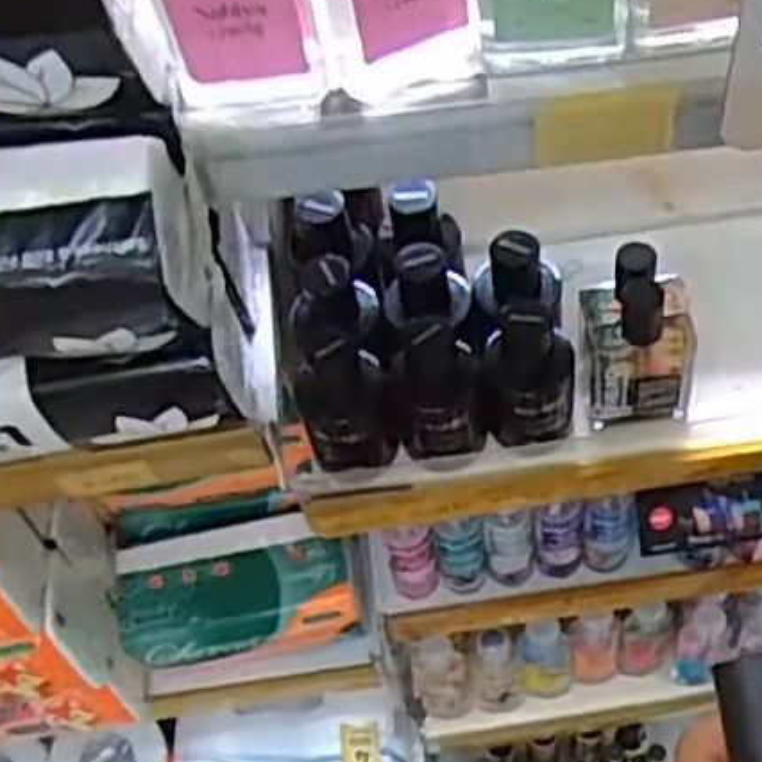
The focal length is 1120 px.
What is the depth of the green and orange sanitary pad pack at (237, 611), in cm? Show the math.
Edge pixels: (119, 626), (353, 582)
Actual size ≈ 18.4 cm
Apparent size = √((353 - 119)² + (626 - 582)²) = 238 px
Distance from the camera = focal length × actual size / apparent size = 1120 × 18.4 / 238 = 86.6 cm
